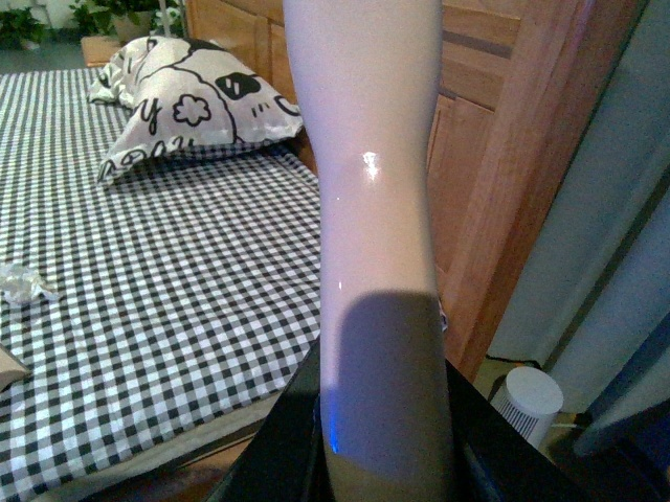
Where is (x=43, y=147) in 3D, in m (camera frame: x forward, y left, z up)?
(0.883, 0.623, 0.230)

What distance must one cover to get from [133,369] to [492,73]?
1.637 ft

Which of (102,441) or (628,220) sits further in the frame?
(628,220)

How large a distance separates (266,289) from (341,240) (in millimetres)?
496

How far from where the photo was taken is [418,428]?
0.226 ft

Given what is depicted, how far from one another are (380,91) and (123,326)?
19.86 inches

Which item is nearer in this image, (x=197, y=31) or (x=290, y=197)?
(x=290, y=197)

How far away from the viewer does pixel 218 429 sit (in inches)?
18.38

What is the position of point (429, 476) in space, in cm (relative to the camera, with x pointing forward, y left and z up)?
(6.7, -1.5, -3.6)

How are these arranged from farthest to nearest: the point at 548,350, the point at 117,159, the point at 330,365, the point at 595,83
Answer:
the point at 548,350
the point at 117,159
the point at 595,83
the point at 330,365

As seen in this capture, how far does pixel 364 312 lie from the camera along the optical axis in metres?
0.075

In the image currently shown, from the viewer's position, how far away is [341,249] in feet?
0.266

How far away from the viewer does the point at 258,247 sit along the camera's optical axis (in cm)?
64.0

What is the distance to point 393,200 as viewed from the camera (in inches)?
3.25

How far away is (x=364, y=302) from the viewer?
0.075 metres

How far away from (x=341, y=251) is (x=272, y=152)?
0.877 m

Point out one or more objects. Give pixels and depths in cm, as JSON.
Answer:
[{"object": "long pale handle", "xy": [366, 209], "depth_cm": 8.2}]

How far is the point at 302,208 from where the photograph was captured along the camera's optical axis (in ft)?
2.417
